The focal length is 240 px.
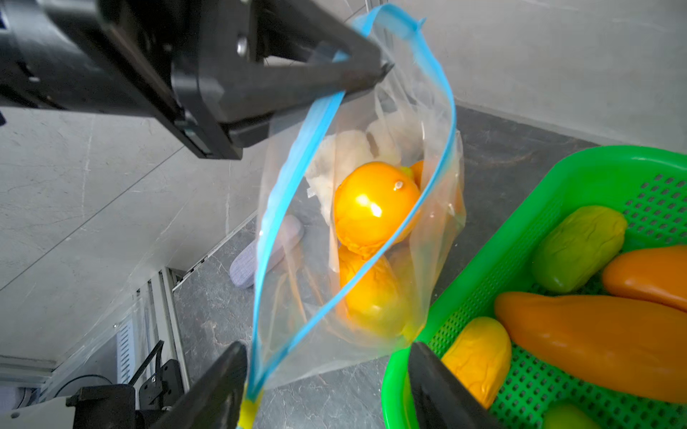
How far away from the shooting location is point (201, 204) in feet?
1.78

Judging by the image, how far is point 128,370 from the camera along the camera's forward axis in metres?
0.44

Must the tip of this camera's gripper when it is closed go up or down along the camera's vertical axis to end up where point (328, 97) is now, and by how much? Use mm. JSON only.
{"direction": "up", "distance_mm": 101}

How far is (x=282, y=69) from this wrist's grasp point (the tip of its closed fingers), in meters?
0.11

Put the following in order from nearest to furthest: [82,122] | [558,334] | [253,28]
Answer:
[253,28] < [558,334] < [82,122]

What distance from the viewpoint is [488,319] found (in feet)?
0.83

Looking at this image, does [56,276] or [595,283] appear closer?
[595,283]

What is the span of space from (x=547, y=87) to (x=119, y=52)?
21.75 inches

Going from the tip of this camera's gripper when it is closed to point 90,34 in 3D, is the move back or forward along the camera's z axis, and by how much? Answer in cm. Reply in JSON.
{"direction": "back", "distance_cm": 2.0}

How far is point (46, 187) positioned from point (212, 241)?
0.943 ft

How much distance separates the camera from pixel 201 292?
1.580 ft

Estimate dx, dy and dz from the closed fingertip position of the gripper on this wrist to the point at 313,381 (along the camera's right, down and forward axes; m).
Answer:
(-0.024, 0.160, 0.231)

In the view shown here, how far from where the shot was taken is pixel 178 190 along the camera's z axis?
0.50m

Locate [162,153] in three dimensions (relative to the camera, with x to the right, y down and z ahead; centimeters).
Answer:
(-31.8, -10.9, 45.5)

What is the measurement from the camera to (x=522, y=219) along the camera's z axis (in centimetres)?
25.2

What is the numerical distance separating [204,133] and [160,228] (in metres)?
0.51

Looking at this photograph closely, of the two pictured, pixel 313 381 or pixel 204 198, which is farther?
pixel 204 198

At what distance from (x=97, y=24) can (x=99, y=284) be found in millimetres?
614

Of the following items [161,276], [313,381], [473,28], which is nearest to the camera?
[313,381]

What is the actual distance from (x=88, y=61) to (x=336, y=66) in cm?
9.3

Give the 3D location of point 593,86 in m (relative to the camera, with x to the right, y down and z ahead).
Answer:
(0.386, -0.176, 0.352)

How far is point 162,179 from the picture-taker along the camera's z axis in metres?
0.47

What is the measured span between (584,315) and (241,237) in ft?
1.74

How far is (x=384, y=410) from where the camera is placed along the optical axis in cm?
21.3

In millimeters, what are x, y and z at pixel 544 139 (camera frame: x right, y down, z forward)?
(356, -118, 399)

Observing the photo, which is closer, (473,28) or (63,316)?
(473,28)

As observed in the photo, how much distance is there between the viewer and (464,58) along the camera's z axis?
1.551ft
